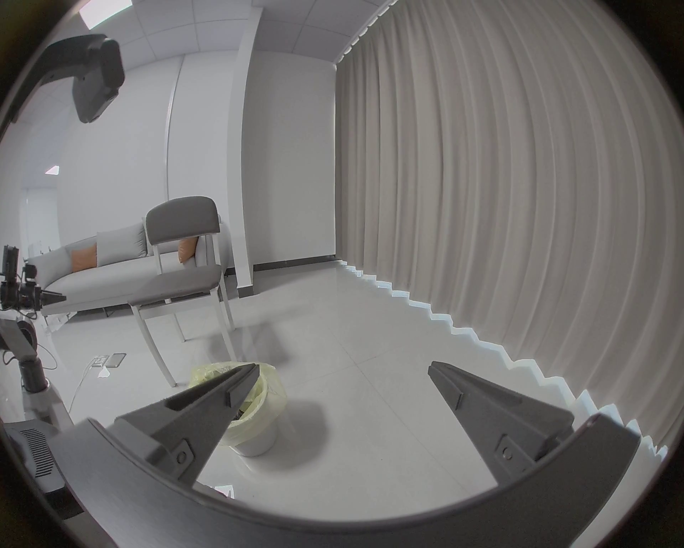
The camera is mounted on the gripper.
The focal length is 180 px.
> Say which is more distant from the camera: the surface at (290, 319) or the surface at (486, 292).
My answer is the surface at (290, 319).
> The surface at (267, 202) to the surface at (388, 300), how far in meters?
Around 1.72 m, point to point.
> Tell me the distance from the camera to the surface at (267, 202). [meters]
It's roughly 2.00 m from the lens.
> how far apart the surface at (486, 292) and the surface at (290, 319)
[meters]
Somewhere around 1.20 m.
